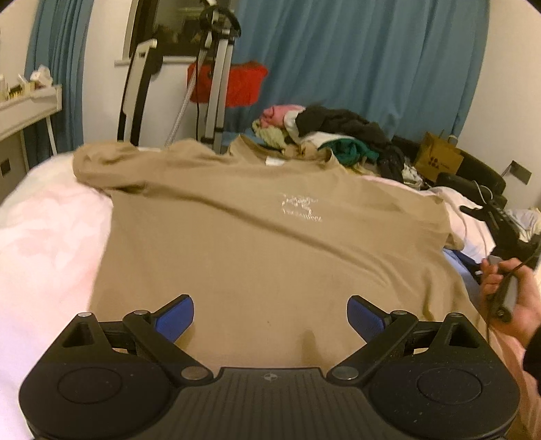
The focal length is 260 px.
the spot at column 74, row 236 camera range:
9 inches
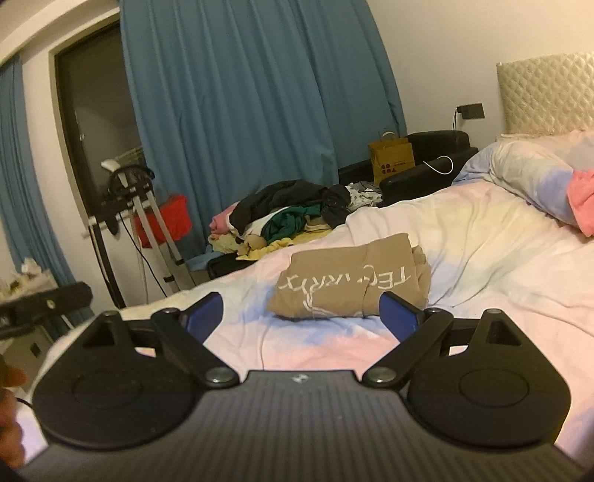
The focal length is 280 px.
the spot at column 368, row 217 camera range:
29 inches
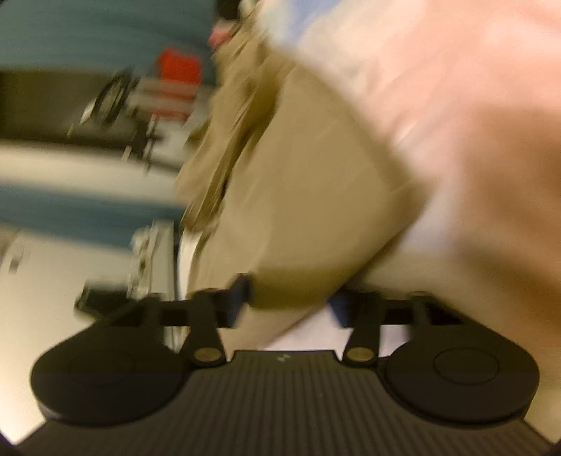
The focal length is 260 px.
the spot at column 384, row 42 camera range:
5 inches
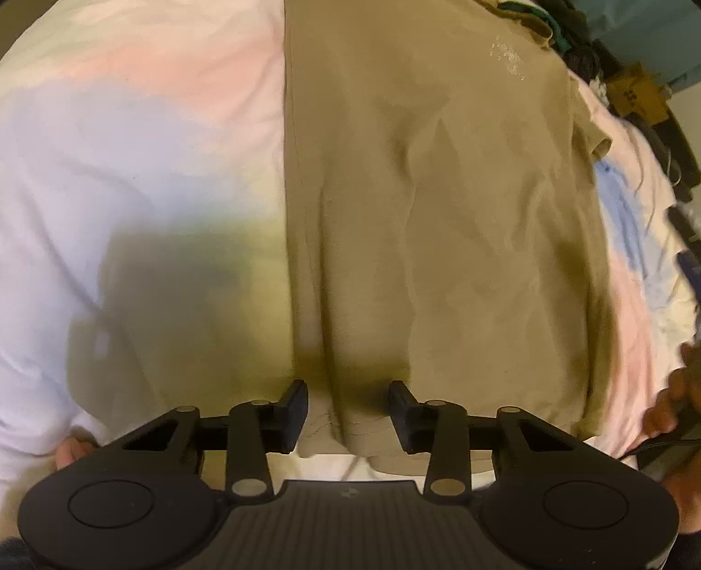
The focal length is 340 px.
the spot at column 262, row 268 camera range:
7 inches
